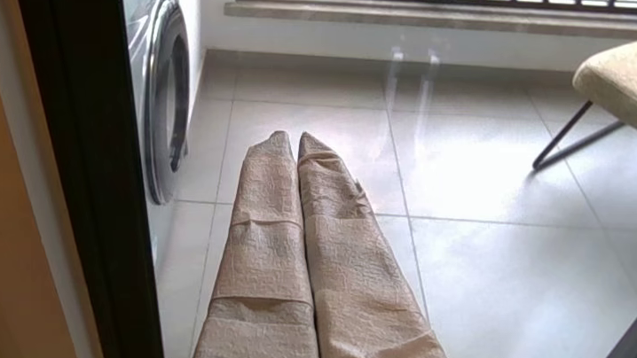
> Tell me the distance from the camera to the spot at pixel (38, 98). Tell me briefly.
Approximately 2.2 ft.
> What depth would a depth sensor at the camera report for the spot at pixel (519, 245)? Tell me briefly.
5.6 ft.
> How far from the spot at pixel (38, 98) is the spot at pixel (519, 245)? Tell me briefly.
Somewhere around 4.6 ft.
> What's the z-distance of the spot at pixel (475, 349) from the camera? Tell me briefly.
Around 4.8 ft.
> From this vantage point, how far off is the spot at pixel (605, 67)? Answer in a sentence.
It's about 5.7 ft away.
